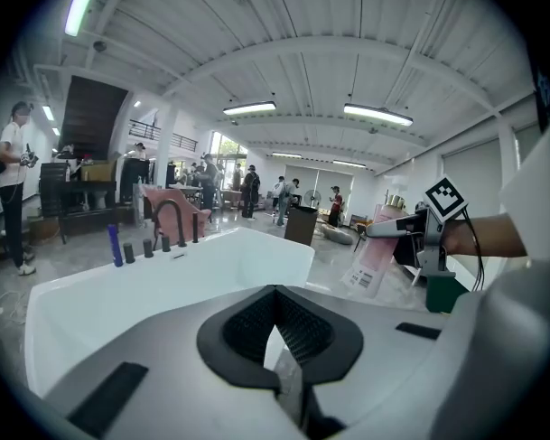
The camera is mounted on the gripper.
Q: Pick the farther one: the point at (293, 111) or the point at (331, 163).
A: point at (331, 163)
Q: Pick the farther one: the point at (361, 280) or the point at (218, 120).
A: point at (218, 120)
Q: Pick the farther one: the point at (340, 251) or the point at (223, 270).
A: point at (340, 251)
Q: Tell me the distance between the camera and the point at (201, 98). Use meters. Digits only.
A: 2.15
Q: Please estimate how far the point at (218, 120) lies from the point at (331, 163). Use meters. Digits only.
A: 4.04
